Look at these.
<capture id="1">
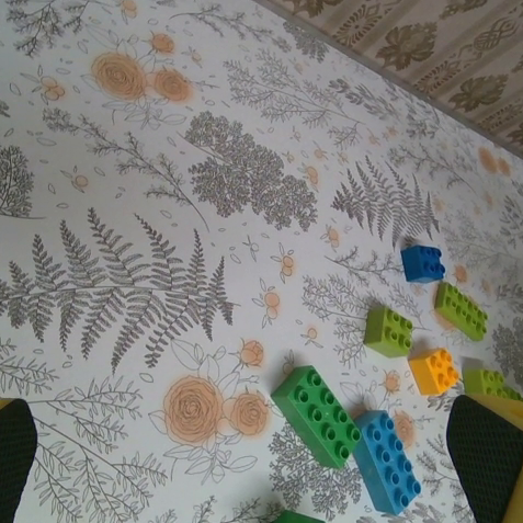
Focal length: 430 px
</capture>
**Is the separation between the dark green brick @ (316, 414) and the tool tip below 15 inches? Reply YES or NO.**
YES

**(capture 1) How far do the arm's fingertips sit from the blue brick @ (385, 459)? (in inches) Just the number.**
10.3

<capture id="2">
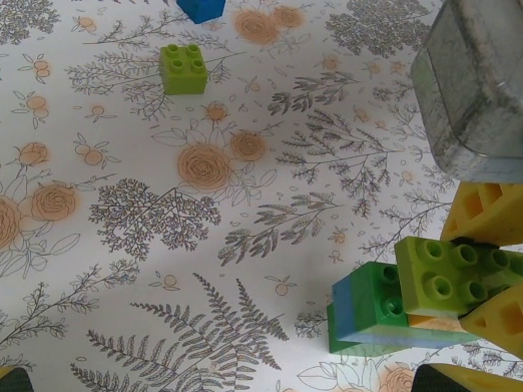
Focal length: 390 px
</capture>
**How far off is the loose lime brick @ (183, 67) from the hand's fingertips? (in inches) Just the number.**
10.4

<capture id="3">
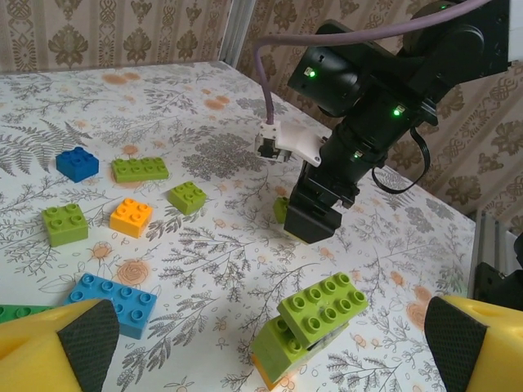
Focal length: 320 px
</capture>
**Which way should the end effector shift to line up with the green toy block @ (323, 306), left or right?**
right

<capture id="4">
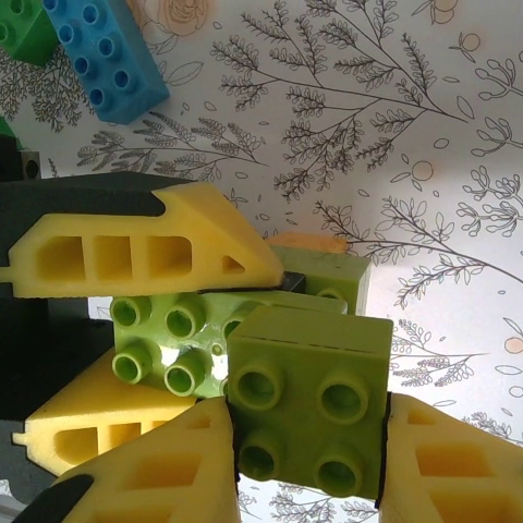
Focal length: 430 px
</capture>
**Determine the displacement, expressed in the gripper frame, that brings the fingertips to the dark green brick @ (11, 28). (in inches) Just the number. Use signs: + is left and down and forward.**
+5.6, -3.5, +6.6

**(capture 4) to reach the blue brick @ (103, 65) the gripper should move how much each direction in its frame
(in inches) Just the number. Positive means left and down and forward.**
+3.7, -2.8, +5.9

